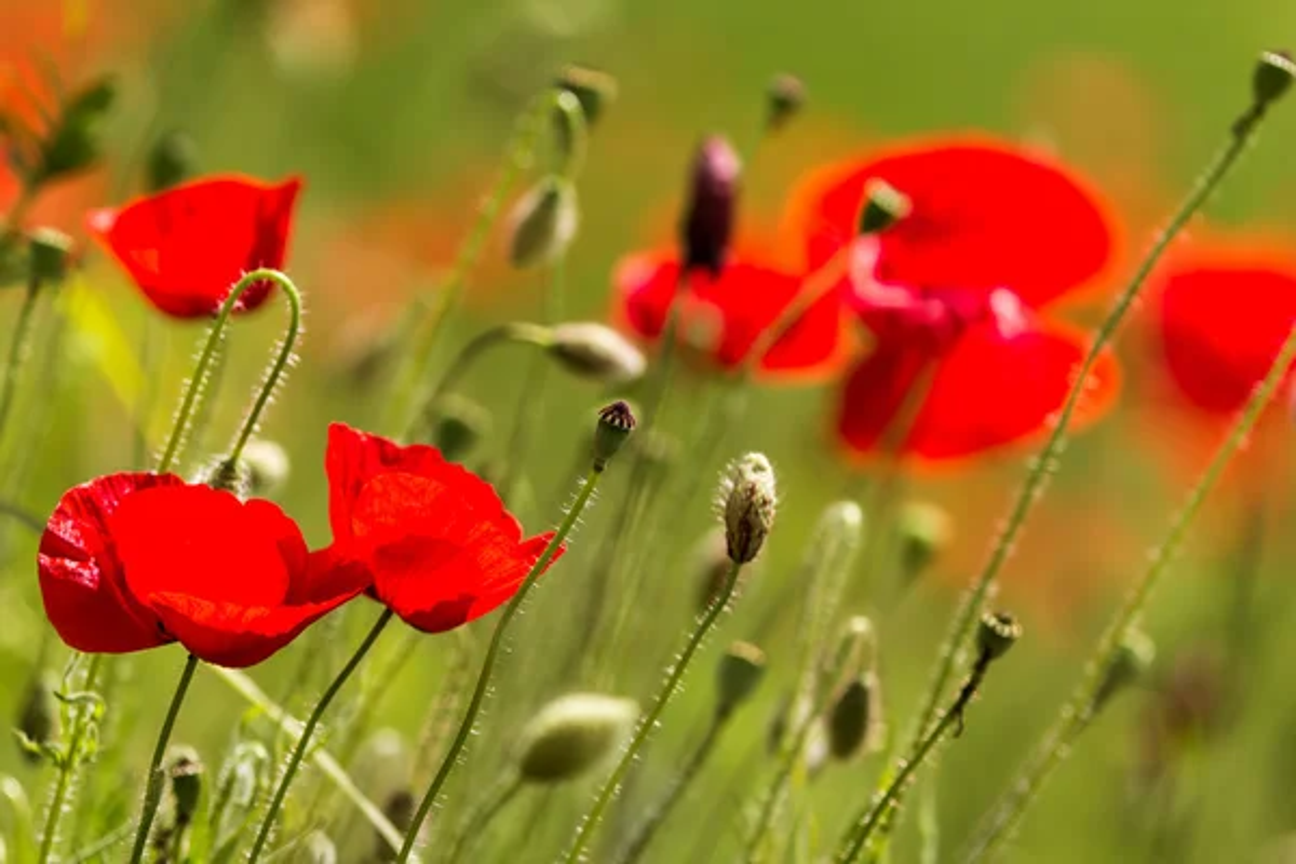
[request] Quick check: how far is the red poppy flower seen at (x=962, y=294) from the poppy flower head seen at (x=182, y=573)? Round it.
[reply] 24 centimeters
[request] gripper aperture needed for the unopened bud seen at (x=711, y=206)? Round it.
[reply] 1 centimeter
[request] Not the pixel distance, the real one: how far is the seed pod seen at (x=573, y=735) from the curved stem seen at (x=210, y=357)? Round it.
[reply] 8 centimeters
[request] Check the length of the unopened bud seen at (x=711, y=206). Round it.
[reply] 3 centimeters
